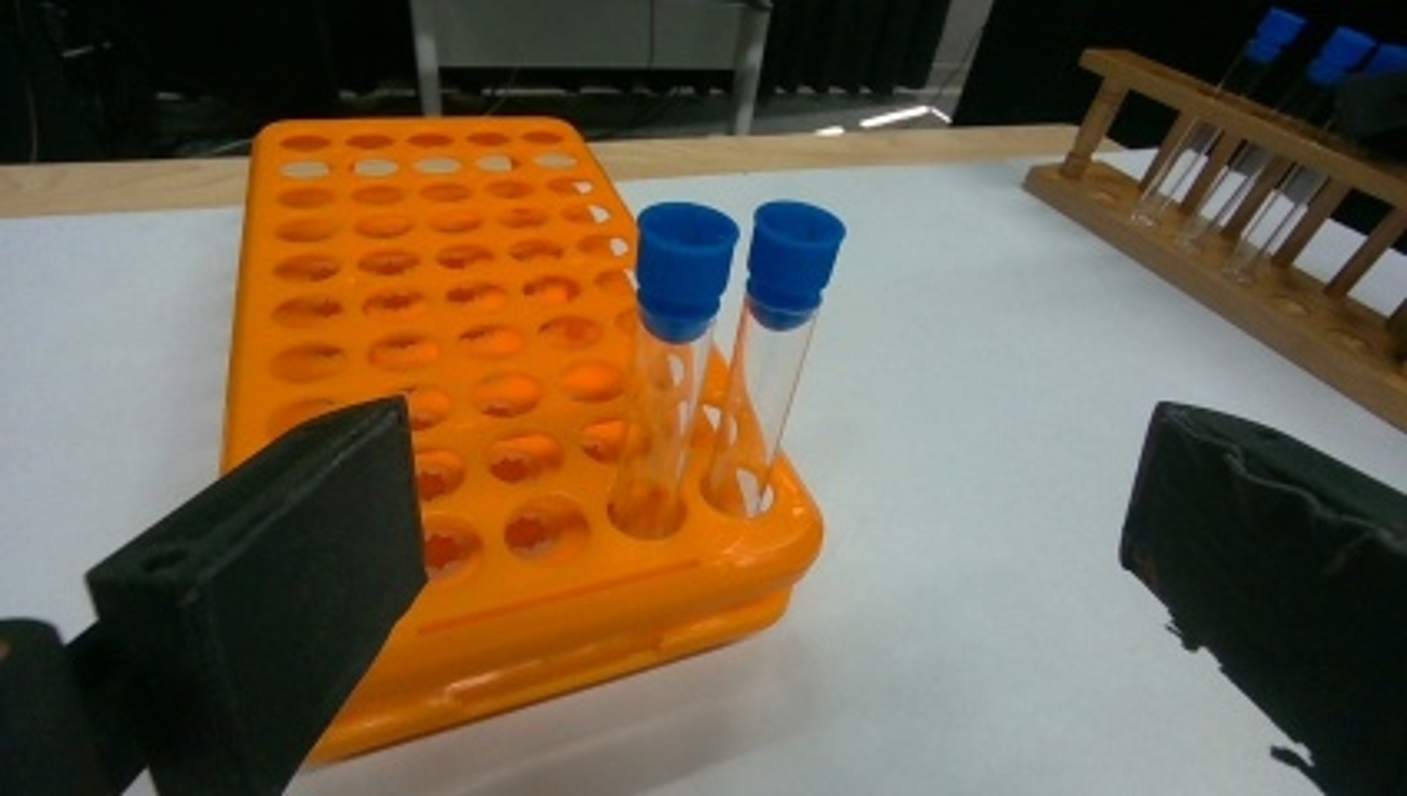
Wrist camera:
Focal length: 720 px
Estimate the camera's range to the orange rack @ (x=436, y=290). (in millimeters) A rough figure will do.
Answer:
Approx. 213 millimeters.
Jaw opening for the blue cap @ (x=685, y=230)? (in millimeters) A rough figure will do.
Answer:
Approx. 15 millimeters.
Compare the depth of the wooden rack @ (x=1295, y=310) and the blue cap @ (x=685, y=230); which is closer to the camera?
Answer:
The blue cap.
How far apart are the blue-capped tube @ (x=798, y=233) and the wooden rack @ (x=1295, y=310) in real space, point to point? (in millimeters) A rough figure will do.
Answer:
Approx. 360 millimeters.
